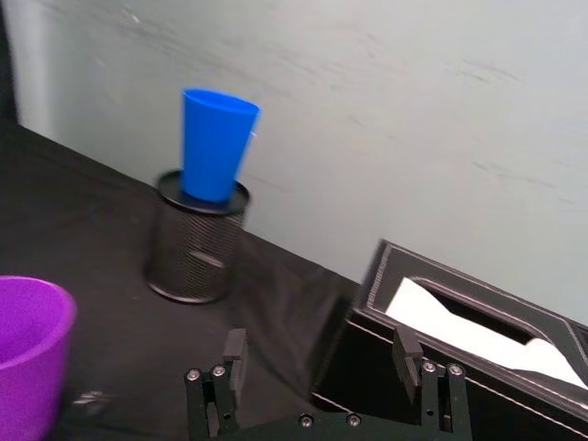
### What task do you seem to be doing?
I seem to be handling cups on a table, though the exact goal isn't clear from this view.

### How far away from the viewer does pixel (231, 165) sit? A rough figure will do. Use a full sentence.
Pixel (231, 165) sits 297 mm from the camera.

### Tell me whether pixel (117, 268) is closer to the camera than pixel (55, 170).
Yep

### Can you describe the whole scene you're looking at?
A blue cup sits on top of an upturned-looking black mesh holder on a dark cloth, with a pale wall behind. A purple cup is partly in view on the left, and a black tissue box with white stitching and a tissue sticking out is on the right. My open black gripper is at the bottom, holding nothing.

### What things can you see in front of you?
Blue cup, black mesh holder, purple cup, black tissue box

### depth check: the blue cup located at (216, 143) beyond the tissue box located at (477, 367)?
Yep

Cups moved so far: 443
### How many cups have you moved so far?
443 cups

